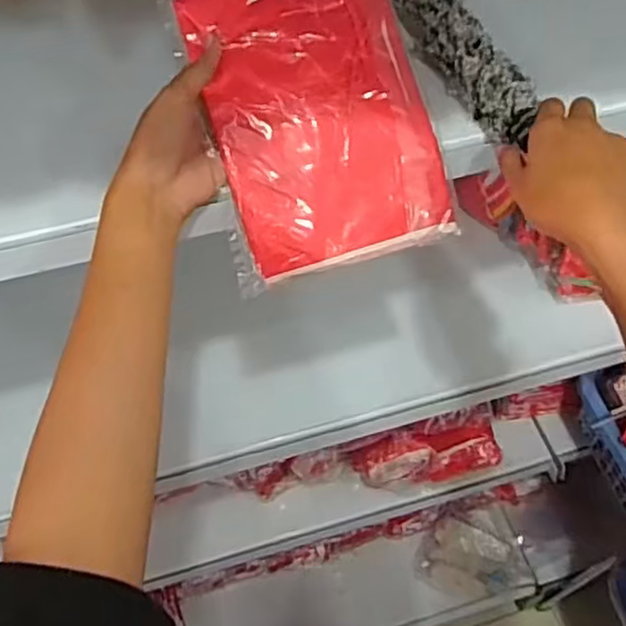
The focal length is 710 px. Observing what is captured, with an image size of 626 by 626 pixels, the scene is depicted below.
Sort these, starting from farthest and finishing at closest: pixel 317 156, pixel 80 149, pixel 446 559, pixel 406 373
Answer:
pixel 446 559 → pixel 406 373 → pixel 80 149 → pixel 317 156

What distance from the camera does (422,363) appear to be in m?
0.800

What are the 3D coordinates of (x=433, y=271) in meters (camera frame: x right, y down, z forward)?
(0.149, -0.052, 0.875)

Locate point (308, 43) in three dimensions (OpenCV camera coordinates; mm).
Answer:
(-3, -188, 481)

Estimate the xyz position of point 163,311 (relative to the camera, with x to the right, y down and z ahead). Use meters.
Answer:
(-0.091, -0.001, 0.433)

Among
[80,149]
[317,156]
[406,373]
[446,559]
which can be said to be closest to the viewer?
[317,156]

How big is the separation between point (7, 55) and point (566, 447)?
92.6 centimetres

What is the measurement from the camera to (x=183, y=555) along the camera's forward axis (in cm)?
106.2

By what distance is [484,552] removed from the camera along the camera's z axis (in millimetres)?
1282

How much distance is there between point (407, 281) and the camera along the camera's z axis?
86.5 centimetres

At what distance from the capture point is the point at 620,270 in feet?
1.264

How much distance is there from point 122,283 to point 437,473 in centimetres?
71.6

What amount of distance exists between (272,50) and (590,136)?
0.219 meters

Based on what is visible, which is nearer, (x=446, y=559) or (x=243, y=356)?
(x=243, y=356)

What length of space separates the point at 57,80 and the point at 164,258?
244 mm

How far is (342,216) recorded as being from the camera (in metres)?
0.494

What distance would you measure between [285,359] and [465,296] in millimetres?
229

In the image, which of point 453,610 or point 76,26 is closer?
point 76,26

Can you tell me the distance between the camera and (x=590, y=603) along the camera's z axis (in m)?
1.297

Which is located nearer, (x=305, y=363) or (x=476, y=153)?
(x=476, y=153)

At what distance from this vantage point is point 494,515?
1.369 m

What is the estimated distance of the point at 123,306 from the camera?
416 mm

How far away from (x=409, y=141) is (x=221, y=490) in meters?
0.739
